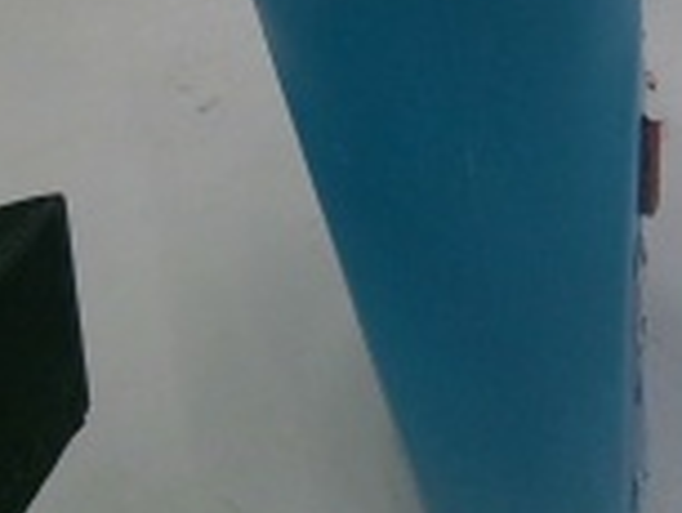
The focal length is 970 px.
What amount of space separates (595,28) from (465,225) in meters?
0.026

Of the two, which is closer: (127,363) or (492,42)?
(492,42)

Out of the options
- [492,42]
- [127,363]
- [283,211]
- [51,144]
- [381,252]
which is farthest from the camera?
[51,144]

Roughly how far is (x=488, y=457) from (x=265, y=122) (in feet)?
0.573

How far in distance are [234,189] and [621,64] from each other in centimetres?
19.6

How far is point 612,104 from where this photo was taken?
9.9cm

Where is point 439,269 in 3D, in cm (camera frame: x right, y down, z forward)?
(1.2, 0.1, 11.1)

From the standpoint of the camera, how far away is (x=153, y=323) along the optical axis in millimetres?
259

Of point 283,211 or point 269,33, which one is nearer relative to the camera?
point 269,33

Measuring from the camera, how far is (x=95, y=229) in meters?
0.285

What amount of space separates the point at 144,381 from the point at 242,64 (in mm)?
117

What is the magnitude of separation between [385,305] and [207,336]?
0.137 m

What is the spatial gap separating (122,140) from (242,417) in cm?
11.1

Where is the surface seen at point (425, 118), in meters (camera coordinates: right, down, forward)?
(0.008, -0.014, 0.093)

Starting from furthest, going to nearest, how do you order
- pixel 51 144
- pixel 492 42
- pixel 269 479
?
pixel 51 144 → pixel 269 479 → pixel 492 42

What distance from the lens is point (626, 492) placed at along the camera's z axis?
16.8cm

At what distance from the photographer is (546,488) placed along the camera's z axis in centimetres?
15.2

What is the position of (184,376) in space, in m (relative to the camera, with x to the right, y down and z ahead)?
(-0.038, 0.029, 0.247)

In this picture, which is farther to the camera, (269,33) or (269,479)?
(269,479)

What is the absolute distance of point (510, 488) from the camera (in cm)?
15.1

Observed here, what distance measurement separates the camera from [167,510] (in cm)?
22.5

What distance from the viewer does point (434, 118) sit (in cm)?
9.3

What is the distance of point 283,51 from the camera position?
96 mm
